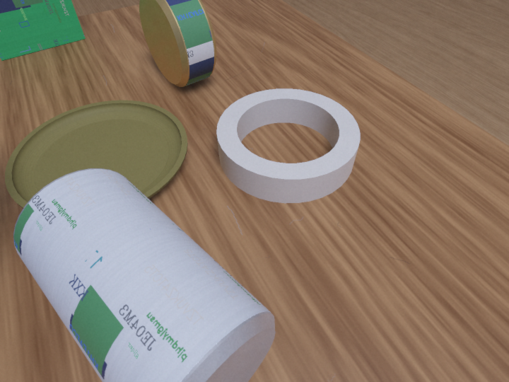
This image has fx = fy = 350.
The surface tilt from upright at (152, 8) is 0°.
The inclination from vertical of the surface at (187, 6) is 52°.
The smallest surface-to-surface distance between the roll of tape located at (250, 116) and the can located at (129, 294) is 6.4 centimetres.
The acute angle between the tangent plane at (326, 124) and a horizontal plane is 90°.
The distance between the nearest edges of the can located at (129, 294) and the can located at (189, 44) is 13.8 centimetres.
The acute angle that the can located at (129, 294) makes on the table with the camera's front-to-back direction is 45°.
